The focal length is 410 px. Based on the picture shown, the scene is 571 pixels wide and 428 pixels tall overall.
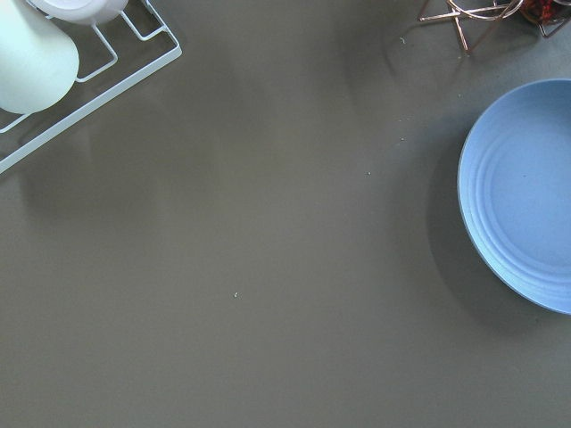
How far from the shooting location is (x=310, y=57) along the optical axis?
421 mm

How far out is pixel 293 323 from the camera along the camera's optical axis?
1.251 ft

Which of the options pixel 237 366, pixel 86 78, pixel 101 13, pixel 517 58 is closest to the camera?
pixel 101 13

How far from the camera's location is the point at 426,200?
0.41 m

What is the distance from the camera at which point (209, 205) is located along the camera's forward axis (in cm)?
39.4

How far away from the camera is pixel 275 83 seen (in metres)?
0.42

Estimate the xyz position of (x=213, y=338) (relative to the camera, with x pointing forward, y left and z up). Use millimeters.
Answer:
(376, 65, -111)

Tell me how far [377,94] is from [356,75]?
3.0cm

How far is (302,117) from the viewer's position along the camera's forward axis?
1.350 feet

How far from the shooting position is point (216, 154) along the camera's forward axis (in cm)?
40.2

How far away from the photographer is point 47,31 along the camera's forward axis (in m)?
0.29

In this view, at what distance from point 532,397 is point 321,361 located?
0.649 feet

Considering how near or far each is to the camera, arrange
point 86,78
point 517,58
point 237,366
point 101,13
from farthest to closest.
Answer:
1. point 517,58
2. point 86,78
3. point 237,366
4. point 101,13

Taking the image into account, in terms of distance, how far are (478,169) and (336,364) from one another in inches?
9.07

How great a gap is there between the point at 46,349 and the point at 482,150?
44.5 centimetres

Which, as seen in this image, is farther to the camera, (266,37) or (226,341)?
(266,37)

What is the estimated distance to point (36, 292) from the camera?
0.38 m

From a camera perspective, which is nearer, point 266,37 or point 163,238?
point 163,238

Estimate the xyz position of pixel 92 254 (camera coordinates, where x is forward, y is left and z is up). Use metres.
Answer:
(0.383, 0.179, -0.035)

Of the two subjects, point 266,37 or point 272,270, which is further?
point 266,37

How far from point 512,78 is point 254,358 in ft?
1.26

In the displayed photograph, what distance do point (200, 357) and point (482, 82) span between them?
0.39 m

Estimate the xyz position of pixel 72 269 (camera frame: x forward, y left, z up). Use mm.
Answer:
(380, 195, -49)
